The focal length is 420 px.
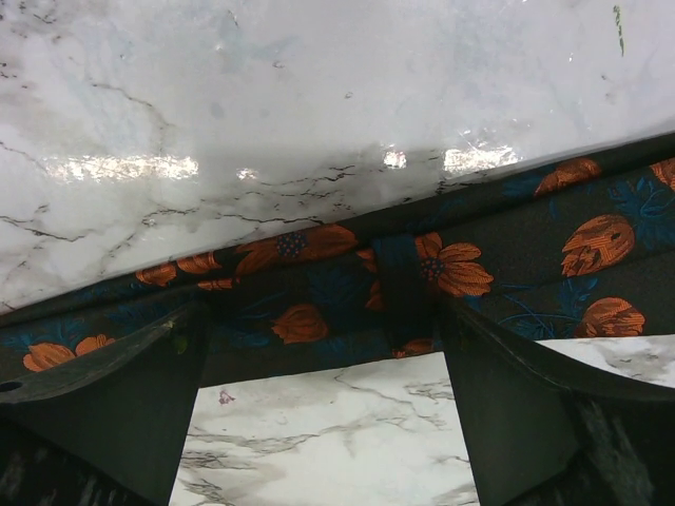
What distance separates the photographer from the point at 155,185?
0.432 feet

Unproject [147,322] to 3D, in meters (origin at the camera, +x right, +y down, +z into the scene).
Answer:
(-0.071, 0.024, 0.151)

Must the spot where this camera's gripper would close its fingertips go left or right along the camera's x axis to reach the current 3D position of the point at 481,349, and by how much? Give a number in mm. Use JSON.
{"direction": "right", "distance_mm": 43}

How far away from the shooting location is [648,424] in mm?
49

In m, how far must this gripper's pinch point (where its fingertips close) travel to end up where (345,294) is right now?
0.010

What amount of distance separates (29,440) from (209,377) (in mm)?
109

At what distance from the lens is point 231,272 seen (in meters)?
0.147

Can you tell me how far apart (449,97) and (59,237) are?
0.445 ft

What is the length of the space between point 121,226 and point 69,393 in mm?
79

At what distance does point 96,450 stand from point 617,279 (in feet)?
0.533

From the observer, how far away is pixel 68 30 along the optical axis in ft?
0.357

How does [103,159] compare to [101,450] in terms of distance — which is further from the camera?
[103,159]

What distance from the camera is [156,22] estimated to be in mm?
109

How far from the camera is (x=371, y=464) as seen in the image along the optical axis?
0.695ft

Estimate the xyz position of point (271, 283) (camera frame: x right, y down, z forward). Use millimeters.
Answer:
(-24, 10, 146)

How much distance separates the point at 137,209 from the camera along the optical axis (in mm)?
136

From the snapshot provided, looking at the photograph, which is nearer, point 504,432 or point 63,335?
point 504,432

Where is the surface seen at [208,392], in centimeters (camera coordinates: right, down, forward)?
(-5.8, 6.0, 18.1)

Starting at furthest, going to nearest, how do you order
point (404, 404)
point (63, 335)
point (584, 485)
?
1. point (404, 404)
2. point (63, 335)
3. point (584, 485)

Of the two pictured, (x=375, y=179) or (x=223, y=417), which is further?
(x=223, y=417)

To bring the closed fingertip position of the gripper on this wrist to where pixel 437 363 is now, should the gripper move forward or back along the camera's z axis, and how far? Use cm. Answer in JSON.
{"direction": "forward", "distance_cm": 2.7}

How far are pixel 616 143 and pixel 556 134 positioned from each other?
21 mm

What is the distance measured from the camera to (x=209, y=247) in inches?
5.66

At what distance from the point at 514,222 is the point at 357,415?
0.113 meters

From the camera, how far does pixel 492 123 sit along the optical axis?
125mm

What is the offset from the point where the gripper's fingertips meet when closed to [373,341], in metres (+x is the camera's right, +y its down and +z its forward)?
(0.019, 0.013, 0.008)

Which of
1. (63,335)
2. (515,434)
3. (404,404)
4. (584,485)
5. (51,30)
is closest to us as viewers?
(584,485)
